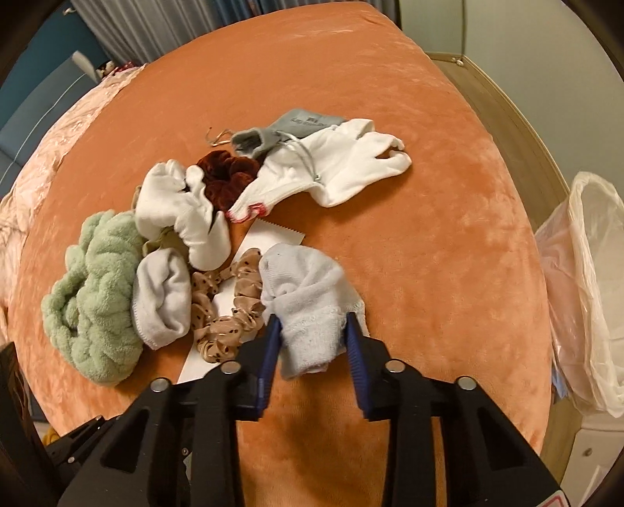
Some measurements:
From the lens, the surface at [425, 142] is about 18.8 cm away.
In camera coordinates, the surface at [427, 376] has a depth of 12.0 cm.
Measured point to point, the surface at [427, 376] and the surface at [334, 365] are 5.7 cm apart.
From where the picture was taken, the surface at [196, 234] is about 13.6 cm away.
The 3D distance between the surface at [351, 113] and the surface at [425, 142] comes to 8.5 cm.
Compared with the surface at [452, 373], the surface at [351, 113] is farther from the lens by 10.2 cm.
